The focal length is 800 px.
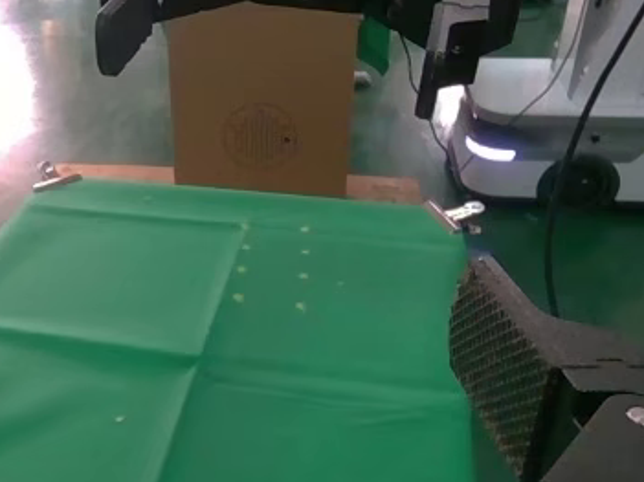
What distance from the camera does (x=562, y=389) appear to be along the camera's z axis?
128mm

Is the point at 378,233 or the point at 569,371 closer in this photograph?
the point at 569,371

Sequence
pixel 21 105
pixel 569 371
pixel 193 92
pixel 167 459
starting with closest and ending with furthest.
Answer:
pixel 569 371, pixel 167 459, pixel 193 92, pixel 21 105

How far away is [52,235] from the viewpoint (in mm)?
952

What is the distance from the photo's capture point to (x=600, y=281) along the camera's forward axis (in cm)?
182.3

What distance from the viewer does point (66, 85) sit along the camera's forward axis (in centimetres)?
270.8

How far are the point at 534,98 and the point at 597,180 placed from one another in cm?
24.4

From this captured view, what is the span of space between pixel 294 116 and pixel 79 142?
102.3 centimetres

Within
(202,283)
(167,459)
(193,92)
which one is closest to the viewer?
(167,459)

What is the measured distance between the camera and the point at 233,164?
1674 mm

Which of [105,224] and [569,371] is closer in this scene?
[569,371]

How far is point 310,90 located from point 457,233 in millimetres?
658

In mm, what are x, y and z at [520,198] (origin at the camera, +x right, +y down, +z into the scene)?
(466, -103, 2111)

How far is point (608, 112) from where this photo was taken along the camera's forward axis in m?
1.99

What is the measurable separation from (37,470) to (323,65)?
3.556 feet

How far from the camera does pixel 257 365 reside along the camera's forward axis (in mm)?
807

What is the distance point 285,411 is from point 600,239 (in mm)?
1371

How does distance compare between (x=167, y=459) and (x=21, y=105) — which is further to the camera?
(x=21, y=105)

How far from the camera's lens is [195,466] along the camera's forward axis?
2.269 feet

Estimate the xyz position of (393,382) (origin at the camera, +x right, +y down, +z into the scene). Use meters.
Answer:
(0.064, 0.138, 0.810)

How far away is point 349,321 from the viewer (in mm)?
880

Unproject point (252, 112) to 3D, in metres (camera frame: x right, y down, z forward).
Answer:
(-0.145, -0.258, 1.614)

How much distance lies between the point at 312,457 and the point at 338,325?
18.7cm
